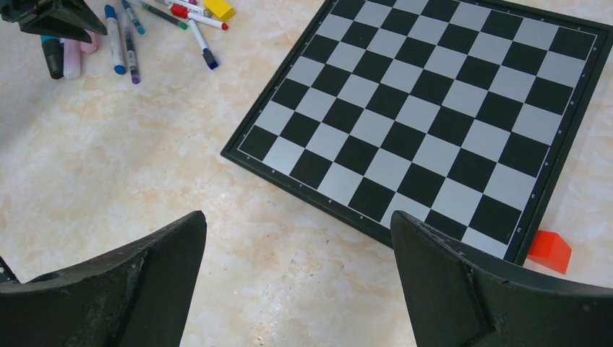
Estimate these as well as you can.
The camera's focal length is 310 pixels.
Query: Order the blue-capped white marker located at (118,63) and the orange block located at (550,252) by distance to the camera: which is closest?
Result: The orange block
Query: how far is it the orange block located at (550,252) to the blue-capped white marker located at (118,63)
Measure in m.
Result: Roughly 0.574 m
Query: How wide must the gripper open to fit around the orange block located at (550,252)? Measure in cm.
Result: Roughly 3.7 cm
